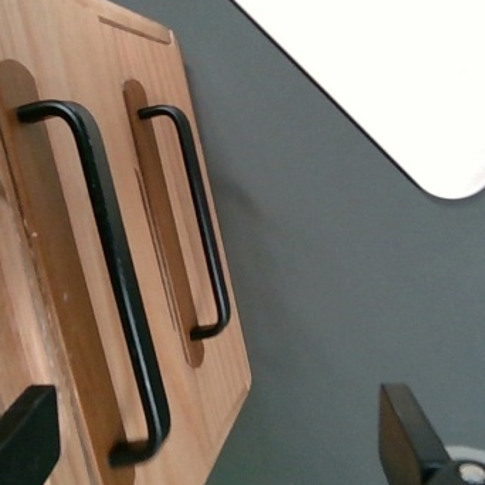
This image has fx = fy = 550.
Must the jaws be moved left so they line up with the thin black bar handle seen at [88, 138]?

Yes.

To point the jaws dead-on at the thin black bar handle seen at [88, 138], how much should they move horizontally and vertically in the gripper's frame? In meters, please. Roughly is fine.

To center the thin black bar handle seen at [88, 138] on the tool axis, the gripper moves 0.06 m to the left and 0.07 m up.

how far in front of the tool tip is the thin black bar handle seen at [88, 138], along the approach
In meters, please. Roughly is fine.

The thin black bar handle seen at [88, 138]: 0.09 m.

